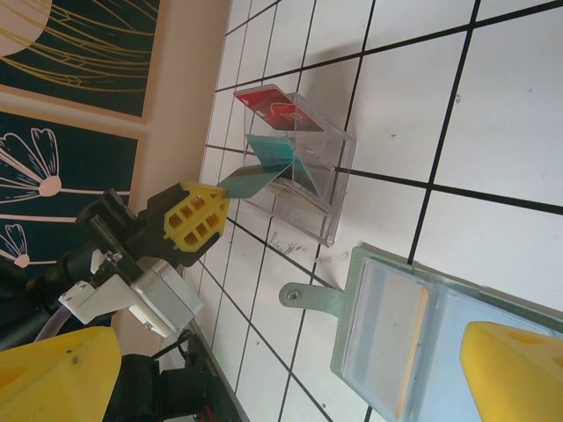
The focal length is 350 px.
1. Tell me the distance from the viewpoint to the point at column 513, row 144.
approximately 7.2 in
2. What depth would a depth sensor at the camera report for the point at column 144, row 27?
approximately 24.8 in
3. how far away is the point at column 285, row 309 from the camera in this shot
approximately 14.0 in
